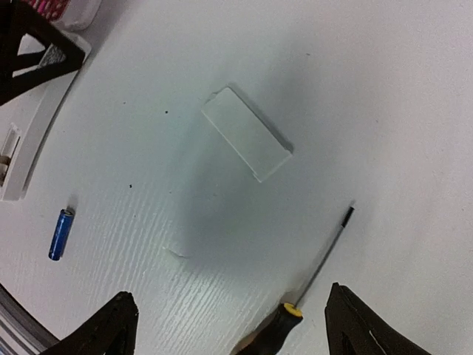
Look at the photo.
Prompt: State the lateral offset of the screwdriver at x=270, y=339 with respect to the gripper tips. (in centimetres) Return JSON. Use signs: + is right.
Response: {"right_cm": 2.6}

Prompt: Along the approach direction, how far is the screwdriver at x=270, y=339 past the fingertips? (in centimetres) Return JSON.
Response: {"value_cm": 1.8}

